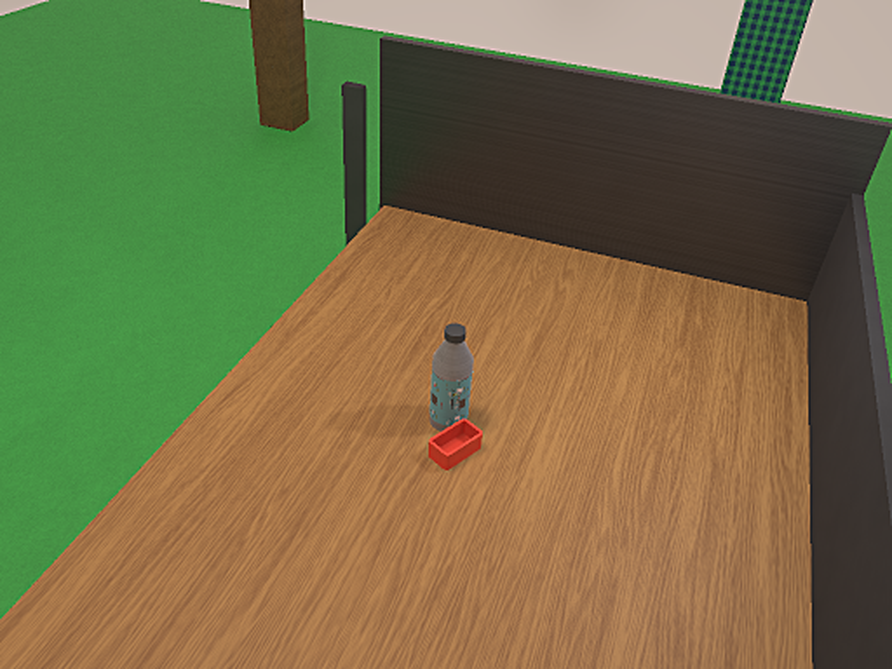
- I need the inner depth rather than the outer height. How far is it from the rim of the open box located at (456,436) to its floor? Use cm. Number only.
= 2.5
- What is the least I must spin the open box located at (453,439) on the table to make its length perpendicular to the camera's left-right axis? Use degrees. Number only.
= 45
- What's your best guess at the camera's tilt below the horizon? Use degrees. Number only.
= 37
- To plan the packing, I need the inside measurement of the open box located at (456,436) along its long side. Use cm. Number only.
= 6.5
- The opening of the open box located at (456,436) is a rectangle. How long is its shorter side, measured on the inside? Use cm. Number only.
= 3.3
